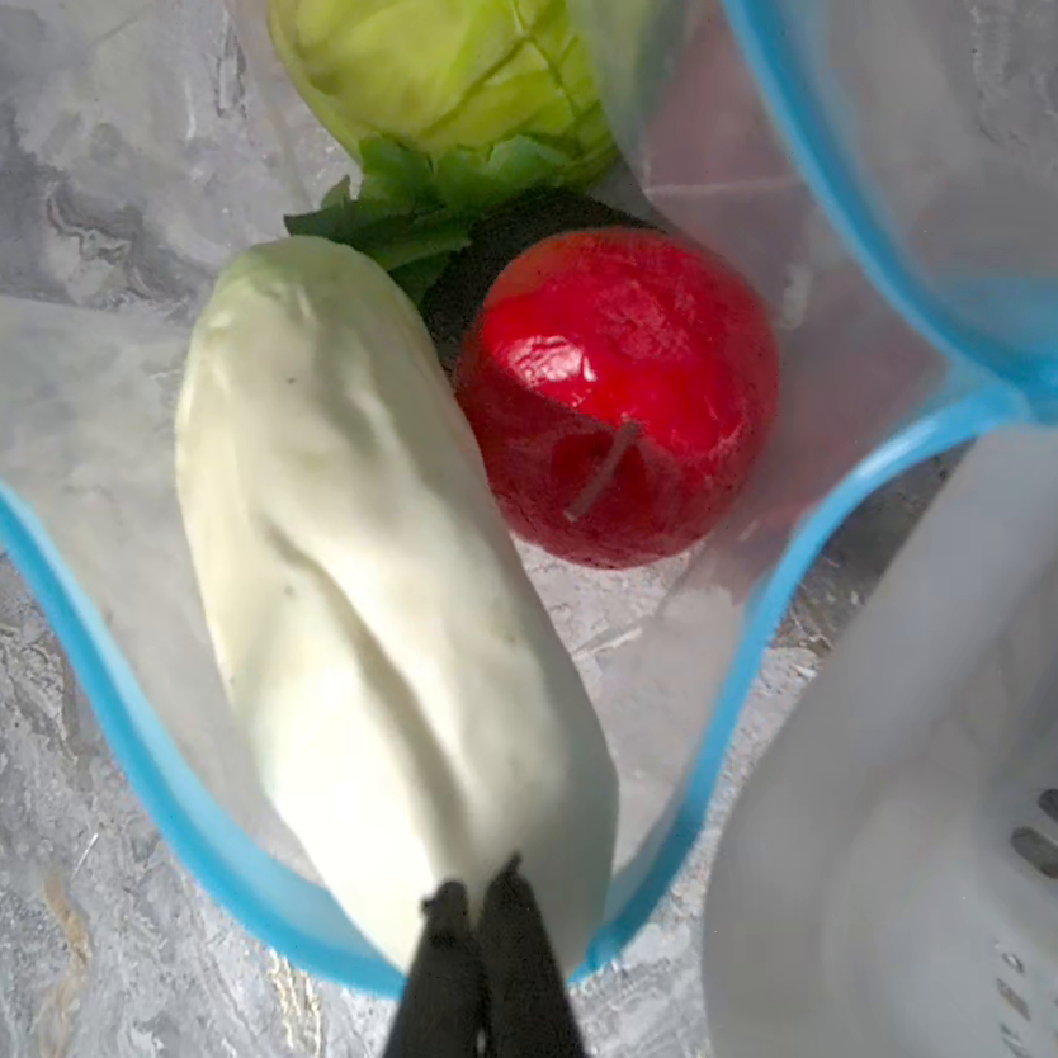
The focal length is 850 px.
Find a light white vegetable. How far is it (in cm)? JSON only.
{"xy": [410, 704], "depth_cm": 9.9}
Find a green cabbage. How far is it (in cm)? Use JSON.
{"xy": [435, 55], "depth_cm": 17.6}
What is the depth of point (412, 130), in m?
0.183
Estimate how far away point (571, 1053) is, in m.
0.068
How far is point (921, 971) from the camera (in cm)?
18.2
